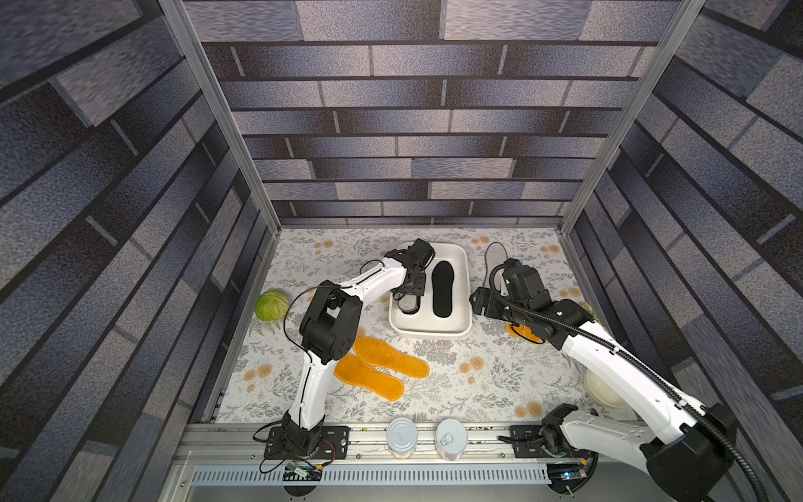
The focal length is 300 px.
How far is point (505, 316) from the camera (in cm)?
67.9
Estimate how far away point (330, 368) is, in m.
0.572
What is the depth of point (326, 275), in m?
1.090
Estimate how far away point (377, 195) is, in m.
1.168
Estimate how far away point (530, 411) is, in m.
0.807
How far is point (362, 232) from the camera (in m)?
1.219
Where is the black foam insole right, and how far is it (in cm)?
(443, 273), 108.0 cm
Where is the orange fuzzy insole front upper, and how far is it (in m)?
(372, 352), 0.899 m
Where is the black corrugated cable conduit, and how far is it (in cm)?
(530, 318), 57.8 cm
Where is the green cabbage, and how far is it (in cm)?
(272, 304), 91.7 cm
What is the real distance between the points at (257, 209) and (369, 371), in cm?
73.7
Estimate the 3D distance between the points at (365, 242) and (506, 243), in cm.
55.4
